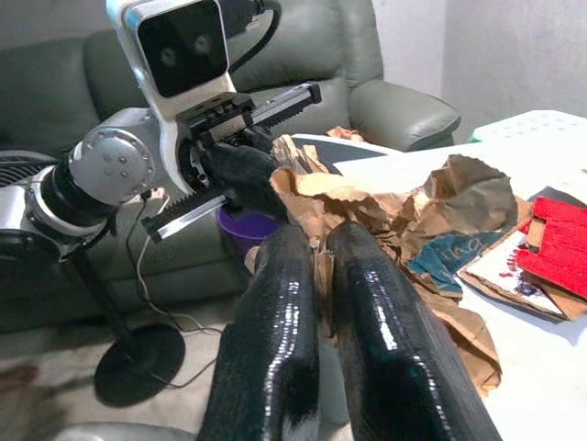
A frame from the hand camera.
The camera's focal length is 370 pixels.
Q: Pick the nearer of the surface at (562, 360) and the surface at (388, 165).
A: surface at (562, 360)
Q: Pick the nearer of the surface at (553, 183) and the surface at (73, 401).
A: surface at (553, 183)
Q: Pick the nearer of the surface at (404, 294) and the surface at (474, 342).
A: surface at (404, 294)
